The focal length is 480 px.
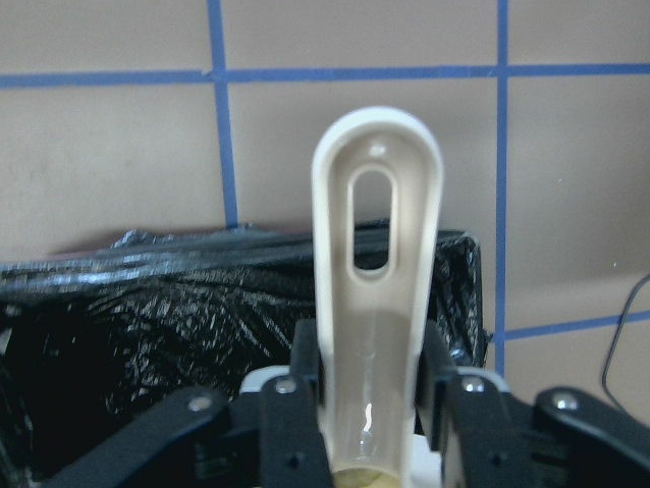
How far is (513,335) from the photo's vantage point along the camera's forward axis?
17.85 inches

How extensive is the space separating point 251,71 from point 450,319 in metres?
0.252

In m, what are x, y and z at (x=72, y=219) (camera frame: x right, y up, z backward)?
(-0.191, 0.019, -0.364)

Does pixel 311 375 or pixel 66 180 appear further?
pixel 66 180

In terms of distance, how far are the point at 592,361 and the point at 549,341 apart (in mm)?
56

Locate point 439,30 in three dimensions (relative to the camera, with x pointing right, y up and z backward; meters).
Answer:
(0.095, 0.178, -0.393)

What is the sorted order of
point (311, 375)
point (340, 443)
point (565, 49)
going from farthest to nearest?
point (565, 49) > point (340, 443) > point (311, 375)

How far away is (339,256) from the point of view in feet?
0.493

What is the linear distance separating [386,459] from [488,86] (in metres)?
0.342

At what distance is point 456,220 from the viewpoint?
421mm

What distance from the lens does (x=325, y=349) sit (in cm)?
14.4

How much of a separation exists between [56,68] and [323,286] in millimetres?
313

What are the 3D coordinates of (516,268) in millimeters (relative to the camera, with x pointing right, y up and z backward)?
(178, -23, -441)

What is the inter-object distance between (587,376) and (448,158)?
0.268m

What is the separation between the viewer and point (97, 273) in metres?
0.336

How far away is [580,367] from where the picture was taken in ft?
1.546

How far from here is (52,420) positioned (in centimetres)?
34.6

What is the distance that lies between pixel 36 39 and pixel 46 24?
12 mm

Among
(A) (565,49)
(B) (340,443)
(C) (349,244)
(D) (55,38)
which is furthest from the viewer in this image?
(A) (565,49)

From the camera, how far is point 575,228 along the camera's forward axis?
44.5 centimetres

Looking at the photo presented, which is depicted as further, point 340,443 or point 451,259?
point 451,259

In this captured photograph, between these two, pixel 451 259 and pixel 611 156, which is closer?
pixel 451 259

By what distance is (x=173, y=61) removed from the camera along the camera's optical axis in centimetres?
35.9
